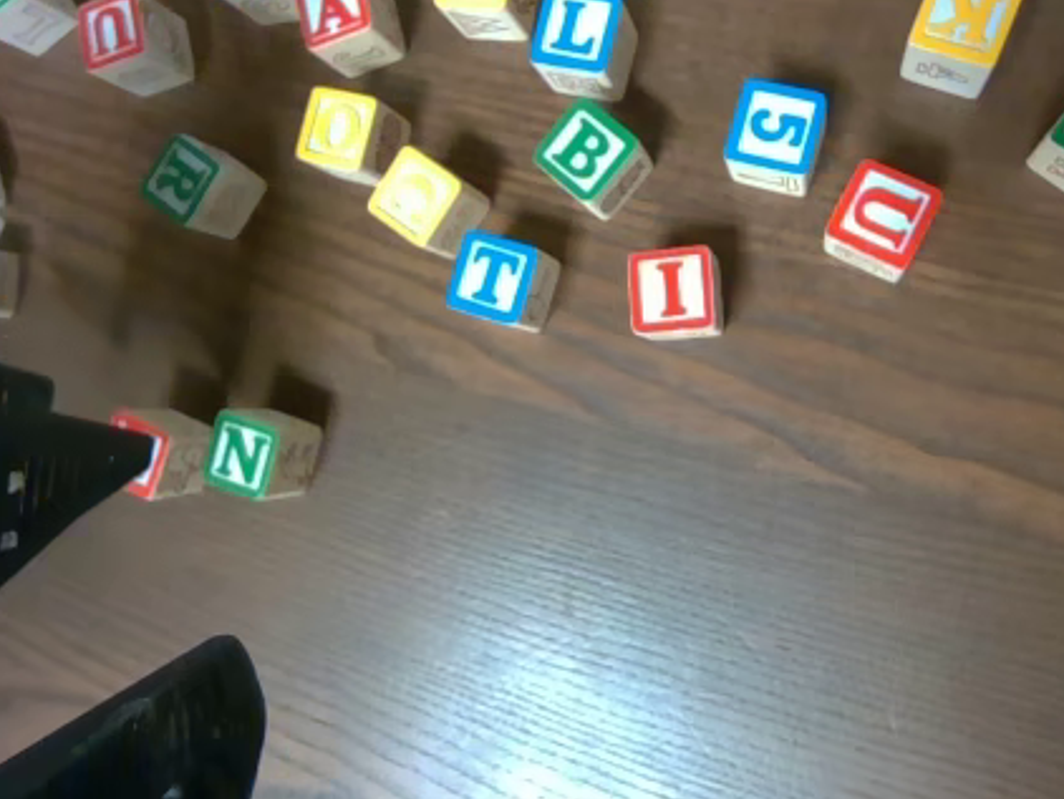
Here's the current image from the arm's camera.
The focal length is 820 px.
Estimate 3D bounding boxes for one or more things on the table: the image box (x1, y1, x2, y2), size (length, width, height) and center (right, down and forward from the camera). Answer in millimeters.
wooden letter block: [824, 159, 943, 282], [32, 30, 31], [122, -60, 275] mm
wooden letter block: [726, 78, 827, 197], [33, 31, 31], [89, -93, 287] mm
wooden letter block: [535, 101, 653, 219], [32, 31, 31], [25, -89, 310] mm
wooden letter block: [446, 232, 560, 333], [32, 31, 32], [-9, -44, 321] mm
wooden letter block: [368, 146, 489, 257], [34, 30, 31], [-38, -76, 332] mm
wooden letter block: [144, 136, 267, 239], [33, 31, 31], [-136, -90, 367] mm

